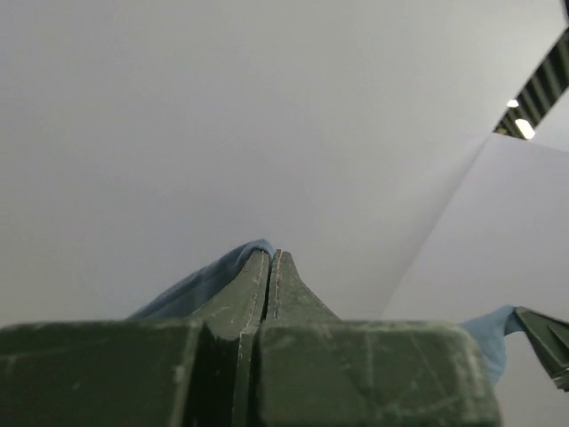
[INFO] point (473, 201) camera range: 84.0 centimeters.
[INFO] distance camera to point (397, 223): 77.8 centimeters.
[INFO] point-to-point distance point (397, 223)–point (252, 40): 51.9 centimeters.
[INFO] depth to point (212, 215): 50.3 centimeters.
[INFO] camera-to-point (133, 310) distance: 51.5 centimeters.
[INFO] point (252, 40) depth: 40.9 centimeters.
